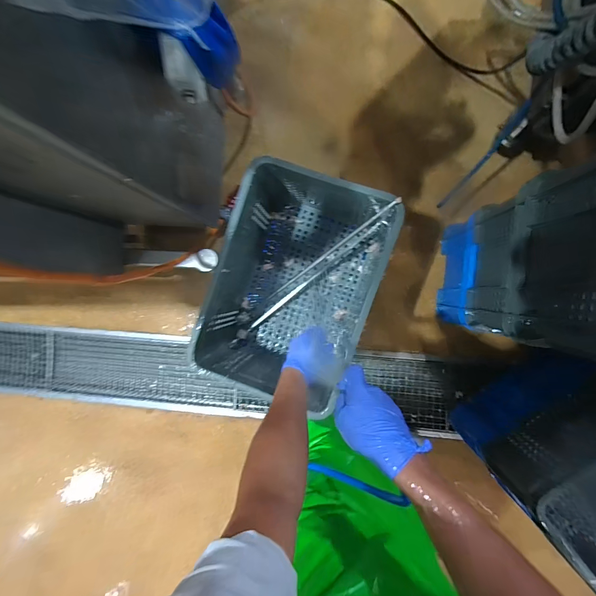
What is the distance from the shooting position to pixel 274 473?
0.351m

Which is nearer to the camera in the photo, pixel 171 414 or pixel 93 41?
pixel 93 41

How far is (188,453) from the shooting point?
1.217m

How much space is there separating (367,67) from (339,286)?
0.775 meters

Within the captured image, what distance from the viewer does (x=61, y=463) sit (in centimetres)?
134.9

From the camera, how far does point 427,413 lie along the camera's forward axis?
104.4 centimetres

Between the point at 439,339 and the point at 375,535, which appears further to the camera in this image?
the point at 439,339

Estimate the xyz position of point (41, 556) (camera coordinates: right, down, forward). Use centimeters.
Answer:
(-102.3, 103.1, 123.2)

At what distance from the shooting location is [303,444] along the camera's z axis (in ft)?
1.352

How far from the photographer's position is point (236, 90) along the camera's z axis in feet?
3.601

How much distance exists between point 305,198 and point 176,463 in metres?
1.103

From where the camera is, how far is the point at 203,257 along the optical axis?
0.963m

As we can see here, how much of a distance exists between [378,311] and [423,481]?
2.572ft

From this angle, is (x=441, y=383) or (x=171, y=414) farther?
(x=171, y=414)

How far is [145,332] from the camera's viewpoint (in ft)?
3.824

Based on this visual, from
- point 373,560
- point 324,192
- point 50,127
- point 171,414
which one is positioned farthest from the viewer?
point 171,414

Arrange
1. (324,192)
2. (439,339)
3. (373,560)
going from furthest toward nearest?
(439,339) → (324,192) → (373,560)

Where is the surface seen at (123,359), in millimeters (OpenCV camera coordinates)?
(-667, 236, 1186)

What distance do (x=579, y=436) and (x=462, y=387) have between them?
0.334 meters

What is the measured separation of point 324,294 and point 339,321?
87 millimetres

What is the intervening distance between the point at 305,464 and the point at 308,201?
0.659m

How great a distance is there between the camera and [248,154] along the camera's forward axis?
1.083m

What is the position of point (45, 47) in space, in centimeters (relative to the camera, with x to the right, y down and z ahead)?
(-30.7, -30.4, 37.7)
